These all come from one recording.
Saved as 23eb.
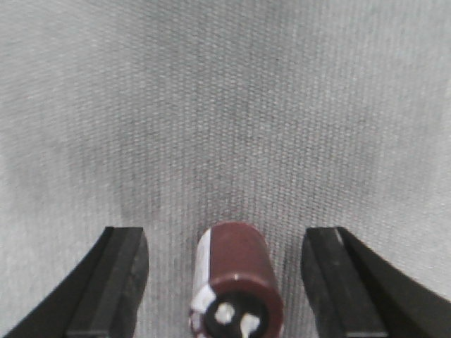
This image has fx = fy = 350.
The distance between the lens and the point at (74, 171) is 5.2 inches.
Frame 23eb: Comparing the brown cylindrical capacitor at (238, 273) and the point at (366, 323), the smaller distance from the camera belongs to the point at (366, 323).
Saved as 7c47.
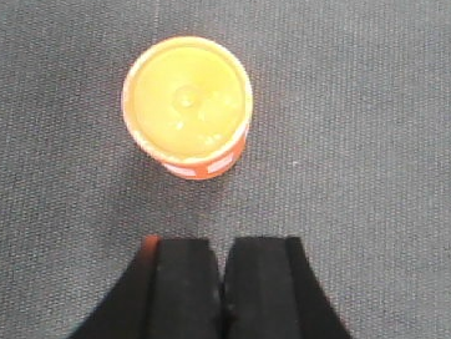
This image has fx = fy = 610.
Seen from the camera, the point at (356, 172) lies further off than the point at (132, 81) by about 2.7 inches.
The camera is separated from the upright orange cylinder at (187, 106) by 8.5 inches.
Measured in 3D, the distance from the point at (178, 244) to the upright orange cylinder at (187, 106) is 4.4 inches.
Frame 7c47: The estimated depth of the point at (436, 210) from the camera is 11.2 inches.
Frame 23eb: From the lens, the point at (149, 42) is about 4.8 inches away.
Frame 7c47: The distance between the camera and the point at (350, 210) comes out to 11.3 inches.
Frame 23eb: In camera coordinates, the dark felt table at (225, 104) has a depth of 5.1 inches.
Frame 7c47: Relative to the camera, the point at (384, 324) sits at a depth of 11.1 inches.
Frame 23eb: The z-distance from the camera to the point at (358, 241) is 3.8 inches.
